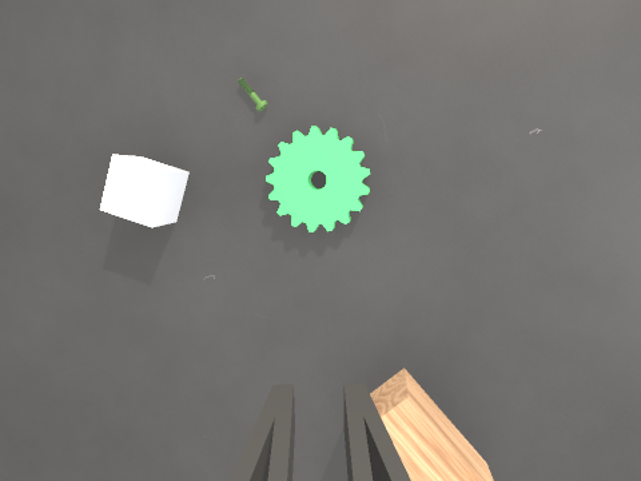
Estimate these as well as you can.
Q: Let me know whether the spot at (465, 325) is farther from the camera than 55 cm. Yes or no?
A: No
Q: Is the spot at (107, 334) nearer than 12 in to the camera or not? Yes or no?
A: Yes
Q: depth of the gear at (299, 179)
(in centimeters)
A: 20.9 cm
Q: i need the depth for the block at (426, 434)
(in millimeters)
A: 198 mm
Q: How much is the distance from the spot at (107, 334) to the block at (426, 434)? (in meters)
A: 0.164 m
